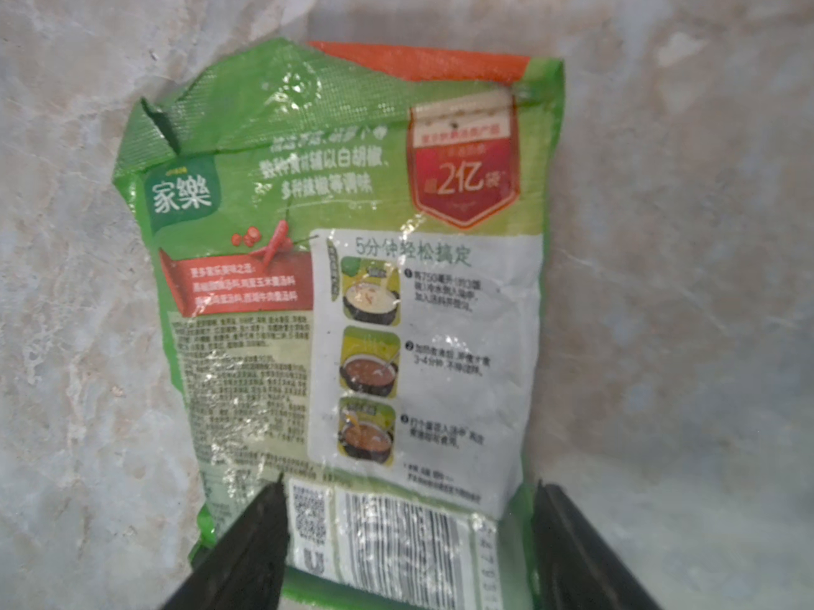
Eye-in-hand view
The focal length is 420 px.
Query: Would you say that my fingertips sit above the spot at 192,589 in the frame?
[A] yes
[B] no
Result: A
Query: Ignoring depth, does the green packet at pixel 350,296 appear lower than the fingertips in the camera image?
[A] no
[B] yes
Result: A
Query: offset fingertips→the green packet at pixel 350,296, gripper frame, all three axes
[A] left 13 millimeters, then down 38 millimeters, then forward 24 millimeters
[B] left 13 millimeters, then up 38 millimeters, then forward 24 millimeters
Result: B
